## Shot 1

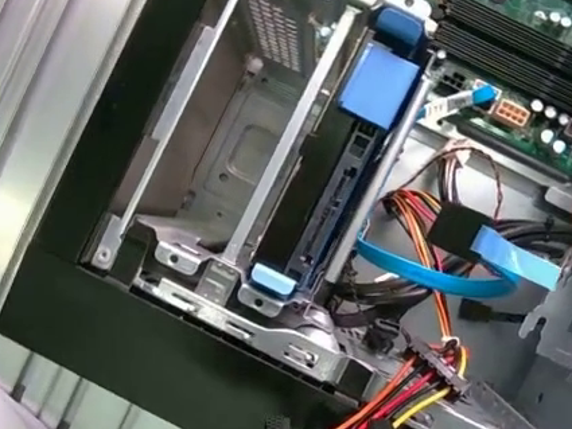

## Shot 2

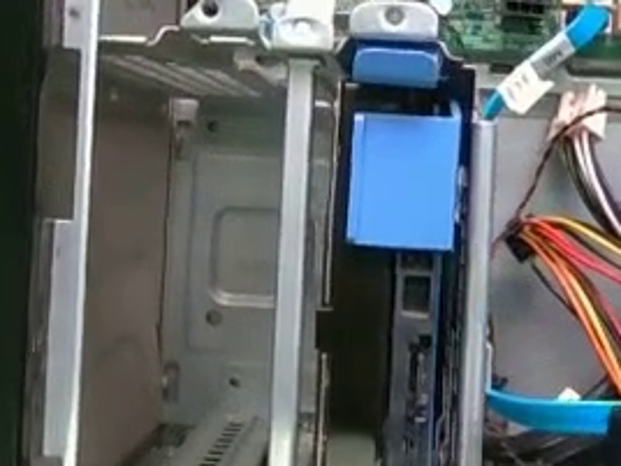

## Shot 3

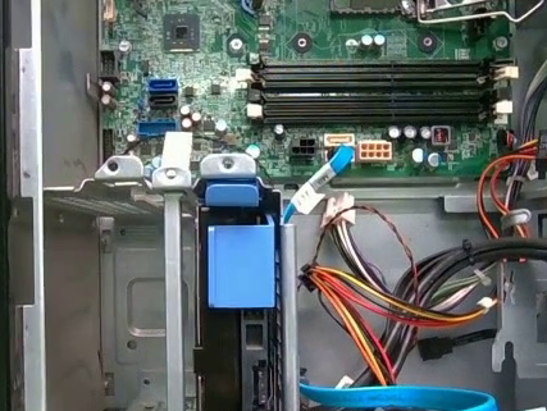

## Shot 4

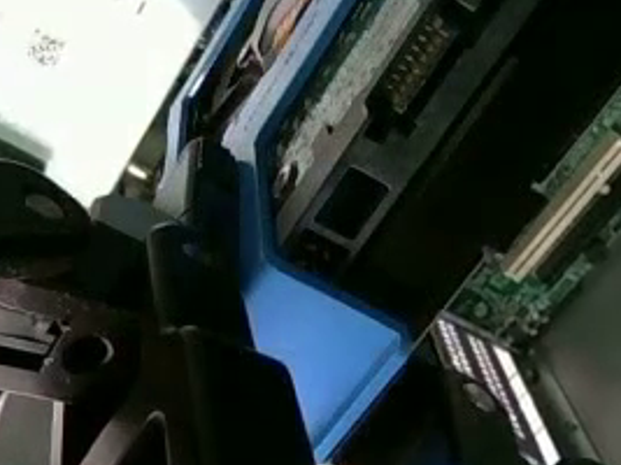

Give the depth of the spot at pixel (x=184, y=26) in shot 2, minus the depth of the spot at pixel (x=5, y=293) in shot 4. 0.081 metres
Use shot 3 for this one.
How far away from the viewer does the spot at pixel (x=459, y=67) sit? ~0.310 metres
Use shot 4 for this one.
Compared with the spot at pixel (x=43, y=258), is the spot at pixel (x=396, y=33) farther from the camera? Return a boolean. True
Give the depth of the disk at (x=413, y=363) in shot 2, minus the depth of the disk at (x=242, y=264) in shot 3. 0.028 metres
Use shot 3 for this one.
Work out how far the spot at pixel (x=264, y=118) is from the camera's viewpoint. ~0.300 metres
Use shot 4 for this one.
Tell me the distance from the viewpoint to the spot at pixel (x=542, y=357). ~0.500 metres
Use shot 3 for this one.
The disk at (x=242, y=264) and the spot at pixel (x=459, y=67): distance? ~0.216 metres
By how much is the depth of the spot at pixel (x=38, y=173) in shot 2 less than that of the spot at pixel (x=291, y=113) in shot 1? 0.183 metres
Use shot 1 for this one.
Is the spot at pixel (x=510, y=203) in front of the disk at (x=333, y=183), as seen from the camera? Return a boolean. False
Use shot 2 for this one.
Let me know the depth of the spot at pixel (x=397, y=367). ~0.187 metres
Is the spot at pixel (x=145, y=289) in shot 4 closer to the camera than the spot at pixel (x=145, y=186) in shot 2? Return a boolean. True
